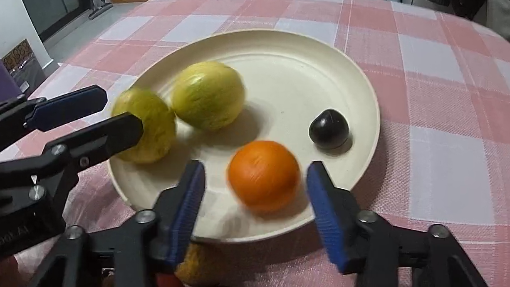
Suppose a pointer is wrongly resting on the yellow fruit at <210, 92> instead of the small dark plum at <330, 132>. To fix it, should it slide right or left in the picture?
Right

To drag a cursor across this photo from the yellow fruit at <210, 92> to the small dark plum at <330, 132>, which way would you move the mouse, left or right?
Right

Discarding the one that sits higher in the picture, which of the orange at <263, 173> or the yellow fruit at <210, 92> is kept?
The orange

